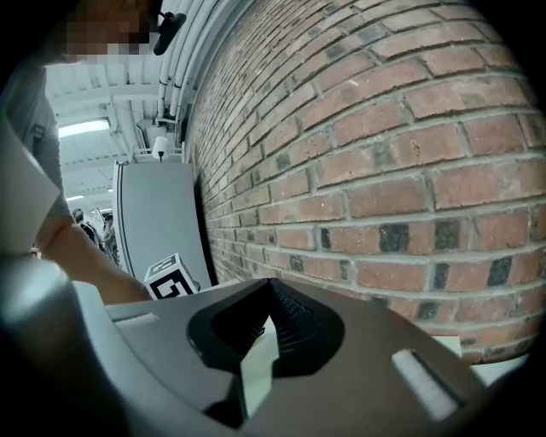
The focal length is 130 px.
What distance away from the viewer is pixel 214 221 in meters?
0.735

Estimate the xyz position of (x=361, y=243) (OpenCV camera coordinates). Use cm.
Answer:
(14.0, 4.1, 17.9)

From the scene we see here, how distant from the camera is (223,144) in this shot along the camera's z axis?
51.7 cm

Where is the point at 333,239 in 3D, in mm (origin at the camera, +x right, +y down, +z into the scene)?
(107, 38, 216)

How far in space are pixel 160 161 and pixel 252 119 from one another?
109.7cm

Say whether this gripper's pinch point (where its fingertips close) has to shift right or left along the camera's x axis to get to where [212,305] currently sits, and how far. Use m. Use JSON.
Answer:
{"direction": "left", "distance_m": 0.025}

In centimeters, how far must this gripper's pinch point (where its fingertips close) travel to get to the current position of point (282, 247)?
21.5

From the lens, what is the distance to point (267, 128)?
0.295m

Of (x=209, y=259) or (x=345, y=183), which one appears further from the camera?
(x=209, y=259)

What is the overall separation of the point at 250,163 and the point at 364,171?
1.014 feet

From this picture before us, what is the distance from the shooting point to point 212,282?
38.75 inches

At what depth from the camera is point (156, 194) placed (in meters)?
0.657

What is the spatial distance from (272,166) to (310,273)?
26.3cm

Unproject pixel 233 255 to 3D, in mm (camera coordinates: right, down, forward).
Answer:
(-188, 179, 586)

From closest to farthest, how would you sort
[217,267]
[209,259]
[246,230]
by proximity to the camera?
[246,230] < [217,267] < [209,259]

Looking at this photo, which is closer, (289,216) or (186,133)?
(289,216)

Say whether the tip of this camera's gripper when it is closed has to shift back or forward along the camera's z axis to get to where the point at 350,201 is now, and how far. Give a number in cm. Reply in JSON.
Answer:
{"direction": "forward", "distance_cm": 7.8}

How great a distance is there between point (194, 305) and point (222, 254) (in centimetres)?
73.6

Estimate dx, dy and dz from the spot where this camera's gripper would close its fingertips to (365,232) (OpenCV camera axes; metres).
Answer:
(0.149, -0.031, 0.066)

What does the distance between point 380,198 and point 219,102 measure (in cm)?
81.0

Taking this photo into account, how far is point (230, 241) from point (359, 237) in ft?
1.733

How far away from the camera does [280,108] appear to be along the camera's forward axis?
25.2cm

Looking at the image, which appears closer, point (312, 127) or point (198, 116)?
point (312, 127)

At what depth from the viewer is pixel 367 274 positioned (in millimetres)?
173

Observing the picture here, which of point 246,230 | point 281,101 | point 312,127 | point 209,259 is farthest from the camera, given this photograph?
point 209,259

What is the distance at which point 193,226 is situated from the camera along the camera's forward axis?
32.30 inches

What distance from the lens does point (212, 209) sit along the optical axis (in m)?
0.752
